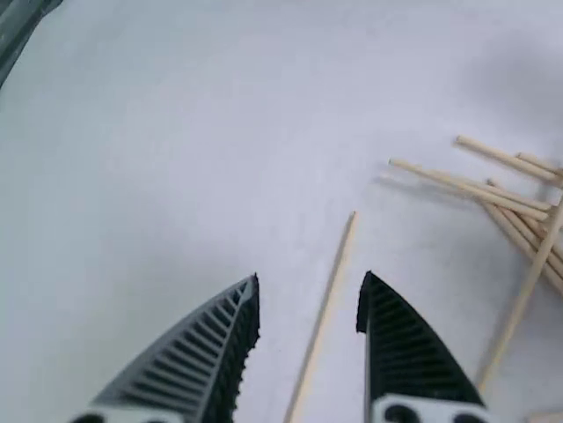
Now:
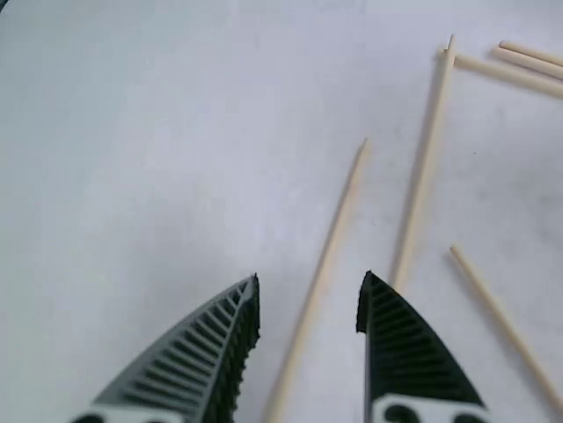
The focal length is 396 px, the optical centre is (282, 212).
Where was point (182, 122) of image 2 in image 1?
[198, 187]
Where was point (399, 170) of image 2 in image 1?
[382, 239]
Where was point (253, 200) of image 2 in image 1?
[264, 260]
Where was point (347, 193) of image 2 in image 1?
[341, 257]
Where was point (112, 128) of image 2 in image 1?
[135, 189]
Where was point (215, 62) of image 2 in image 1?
[225, 130]
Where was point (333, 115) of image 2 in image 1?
[327, 186]
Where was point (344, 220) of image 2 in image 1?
[339, 281]
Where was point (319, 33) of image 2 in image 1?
[314, 110]
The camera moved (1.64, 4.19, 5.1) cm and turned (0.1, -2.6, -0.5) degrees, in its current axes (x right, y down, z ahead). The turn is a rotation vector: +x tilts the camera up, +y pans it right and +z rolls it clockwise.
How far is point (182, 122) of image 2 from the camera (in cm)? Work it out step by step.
Same point in image 1: (198, 187)
Lens distortion: small
Corrected for the turn = (198, 187) rotated by (-0.1, 2.6, 0.5) degrees = (217, 187)
Disparity in y = 187 − 122 = 65 px
Pixels from centre = 187 − 212 = -25 px
Depth = (focal length × move down − pixels from centre × move ahead) ÷ disparity = (396 × 4.19 − (-25) × 5.1) ÷ 65 = (1659.24 − (-127.5)) ÷ 65 = 1786.74 ÷ 65 = 27.5 cm
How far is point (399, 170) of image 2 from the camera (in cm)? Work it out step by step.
Same point in image 1: (382, 239)
Lens distortion: small
Corrected for the turn = (382, 239) rotated by (-0.1, 2.6, 0.5) degrees = (401, 241)
Disparity in y = 241 − 170 = 71 px
Pixels from centre = 241 − 212 = 29 px
Depth = (focal length × move down − pixels from centre × move ahead) ÷ disparity = (396 × 4.19 − 29 × 5.1) ÷ 71 = (1659.24 − 147.9) ÷ 71 = 1511.34 ÷ 71 = 21.3 cm
